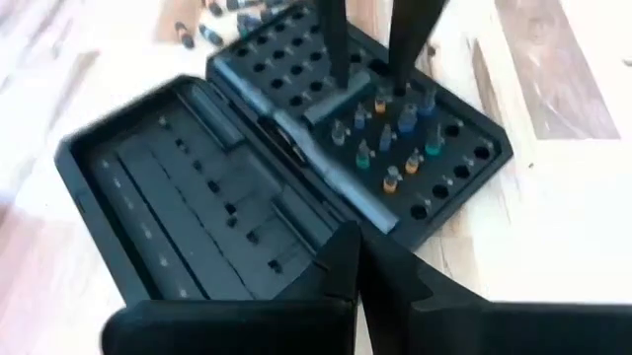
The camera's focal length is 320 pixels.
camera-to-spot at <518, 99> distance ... 7.6 in
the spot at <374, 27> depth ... 9.0 in
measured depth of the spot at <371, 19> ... 9.1 in
